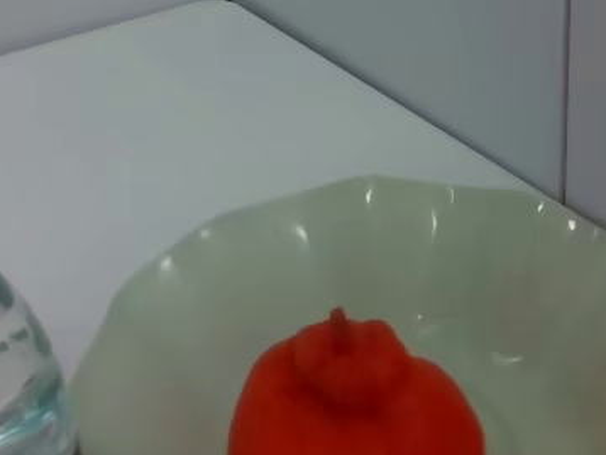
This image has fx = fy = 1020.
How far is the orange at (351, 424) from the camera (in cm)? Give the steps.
Actual size ≈ 8.3 cm
Edges: (231, 424), (479, 424)
Size in pixels = 479 - 231 = 248 px
Depth = focal length * actual size / size in pixels = 1020 * 8.3 / 248 = 34.1 cm
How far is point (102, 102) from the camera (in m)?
0.674
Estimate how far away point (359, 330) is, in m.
0.335
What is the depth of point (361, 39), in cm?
65.8
